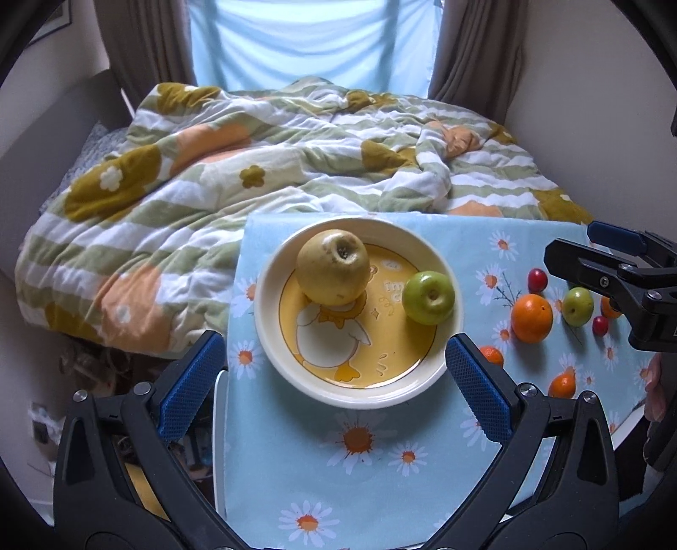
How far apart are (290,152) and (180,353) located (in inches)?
22.44

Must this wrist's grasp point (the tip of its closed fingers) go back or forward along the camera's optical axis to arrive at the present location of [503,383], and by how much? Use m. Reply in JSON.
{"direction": "back", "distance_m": 0.063}

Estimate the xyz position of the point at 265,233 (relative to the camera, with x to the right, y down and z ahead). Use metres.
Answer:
(-0.090, -0.032, 0.322)

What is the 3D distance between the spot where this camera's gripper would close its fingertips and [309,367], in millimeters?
116

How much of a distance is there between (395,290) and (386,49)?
55.47 inches

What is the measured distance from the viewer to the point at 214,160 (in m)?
0.627

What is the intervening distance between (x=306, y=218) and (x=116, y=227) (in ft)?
1.803

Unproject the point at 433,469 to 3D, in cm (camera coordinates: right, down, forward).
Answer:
(9.0, 19.7, 17.2)

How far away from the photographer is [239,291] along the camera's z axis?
10.73 inches

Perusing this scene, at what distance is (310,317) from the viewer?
25.4 cm

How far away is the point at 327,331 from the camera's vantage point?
0.246m

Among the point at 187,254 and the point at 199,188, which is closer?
the point at 187,254

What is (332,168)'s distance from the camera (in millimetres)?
674

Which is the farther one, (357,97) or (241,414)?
(357,97)

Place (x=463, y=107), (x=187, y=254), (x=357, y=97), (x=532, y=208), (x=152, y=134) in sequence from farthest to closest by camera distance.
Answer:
1. (x=463, y=107)
2. (x=357, y=97)
3. (x=152, y=134)
4. (x=532, y=208)
5. (x=187, y=254)

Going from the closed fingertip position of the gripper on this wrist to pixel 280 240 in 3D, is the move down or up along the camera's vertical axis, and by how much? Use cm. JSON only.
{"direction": "up", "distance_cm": 5.7}

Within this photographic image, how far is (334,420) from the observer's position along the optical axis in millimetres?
203

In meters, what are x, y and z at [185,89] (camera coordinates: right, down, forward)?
(-0.553, -0.617, 0.685)

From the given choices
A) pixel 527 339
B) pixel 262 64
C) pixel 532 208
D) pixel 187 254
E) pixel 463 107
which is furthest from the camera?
pixel 463 107

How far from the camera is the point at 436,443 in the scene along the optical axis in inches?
7.39

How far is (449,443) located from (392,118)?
99.7 centimetres

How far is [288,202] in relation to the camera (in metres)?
0.600

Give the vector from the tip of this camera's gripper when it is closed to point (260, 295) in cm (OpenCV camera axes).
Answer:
(-7.1, -0.1, 10.3)

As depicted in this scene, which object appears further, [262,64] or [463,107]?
[463,107]

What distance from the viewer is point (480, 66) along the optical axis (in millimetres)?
945

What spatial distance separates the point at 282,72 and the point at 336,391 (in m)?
1.471

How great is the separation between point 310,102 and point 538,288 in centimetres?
94.7
